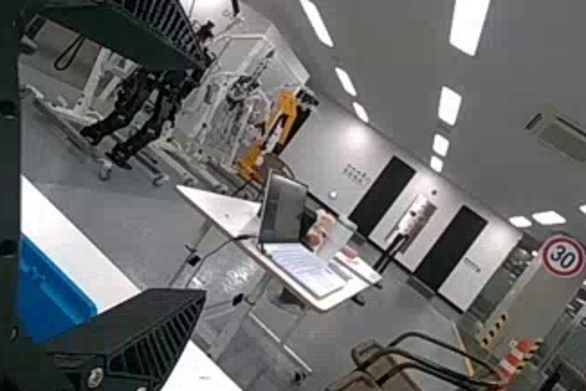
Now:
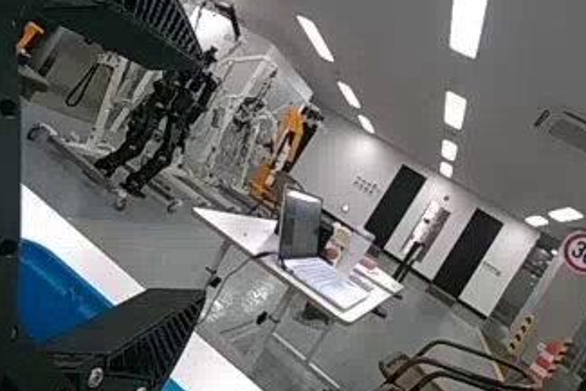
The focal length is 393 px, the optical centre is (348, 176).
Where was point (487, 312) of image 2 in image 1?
[464, 307]
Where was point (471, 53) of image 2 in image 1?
[470, 51]
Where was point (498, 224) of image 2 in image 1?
[483, 222]
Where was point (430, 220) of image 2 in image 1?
[416, 213]
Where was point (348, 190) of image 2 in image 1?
[338, 177]
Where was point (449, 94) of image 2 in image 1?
[446, 90]
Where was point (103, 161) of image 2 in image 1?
[90, 129]
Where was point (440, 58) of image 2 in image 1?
[438, 55]
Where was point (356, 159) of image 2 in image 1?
[347, 146]
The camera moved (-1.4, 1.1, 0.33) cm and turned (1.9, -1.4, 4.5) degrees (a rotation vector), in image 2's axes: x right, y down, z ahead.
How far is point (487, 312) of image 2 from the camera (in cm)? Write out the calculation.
Same point in image 1: (464, 307)
Lens distortion: small
Without the rotation = (464, 307) rotated by (-1.9, 1.4, -4.5) degrees = (487, 313)
Disparity in y = 313 - 312 = 1 px, too small to triangulate
Depth by eye ~ 779.0 cm
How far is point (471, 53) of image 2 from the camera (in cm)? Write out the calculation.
Same point in image 1: (470, 51)
Lens distortion: small
Without the rotation = (470, 51) rotated by (-1.9, 1.4, -4.5) degrees = (470, 55)
Disparity in y = 55 - 53 = 2 px, too small to triangulate
Depth by eye ~ 358.2 cm
